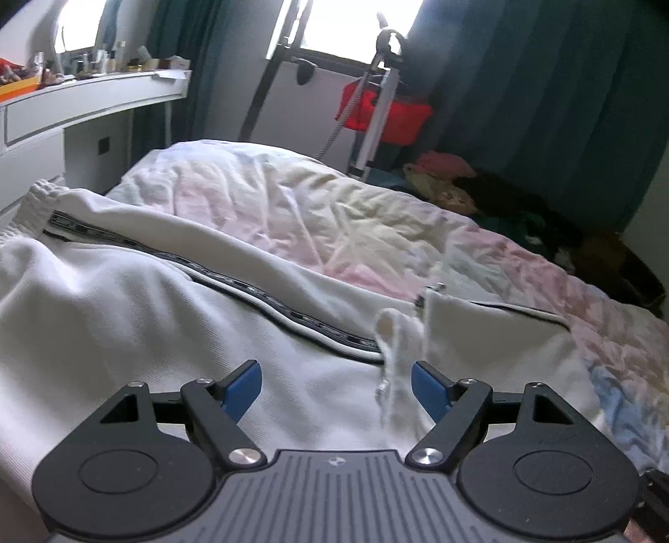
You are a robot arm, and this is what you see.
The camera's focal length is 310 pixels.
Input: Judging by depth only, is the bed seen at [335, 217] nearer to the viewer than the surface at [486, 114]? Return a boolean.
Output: true
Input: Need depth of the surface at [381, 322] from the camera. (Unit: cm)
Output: 27.2 cm
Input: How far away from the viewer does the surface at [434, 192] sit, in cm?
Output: 118.8 cm
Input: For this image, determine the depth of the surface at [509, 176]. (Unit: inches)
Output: 53.0 in
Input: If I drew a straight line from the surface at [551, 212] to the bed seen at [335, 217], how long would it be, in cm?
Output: 155.4 cm
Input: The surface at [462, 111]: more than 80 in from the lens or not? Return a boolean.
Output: false
